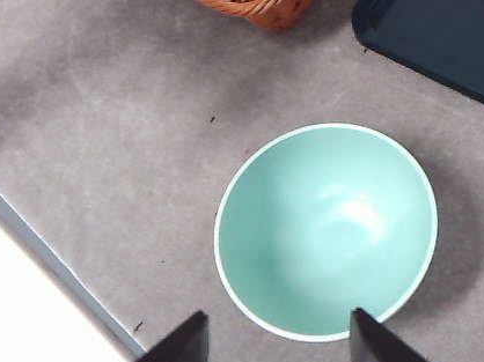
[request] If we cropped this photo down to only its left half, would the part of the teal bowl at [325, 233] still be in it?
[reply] no
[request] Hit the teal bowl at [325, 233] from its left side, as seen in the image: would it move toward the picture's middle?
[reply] no
